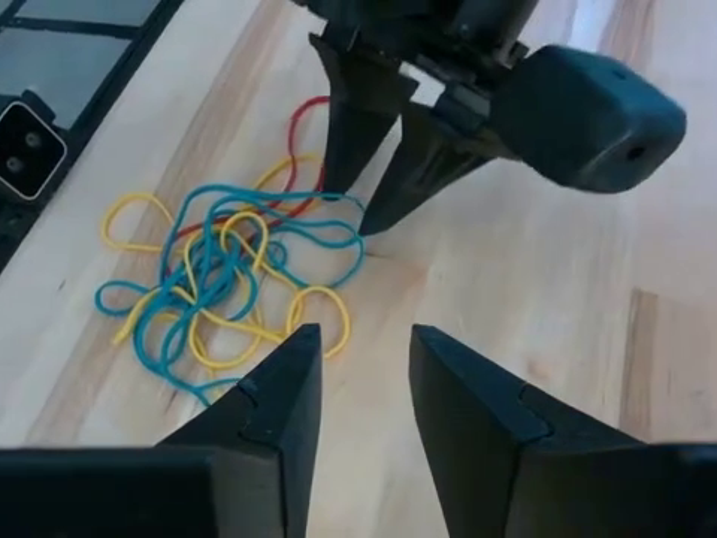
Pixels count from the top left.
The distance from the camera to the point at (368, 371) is 216 mm.
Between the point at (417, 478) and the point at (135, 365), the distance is 139 mm.
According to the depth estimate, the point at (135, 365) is 228 mm from the camera.
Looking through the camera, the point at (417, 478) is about 195 mm away.
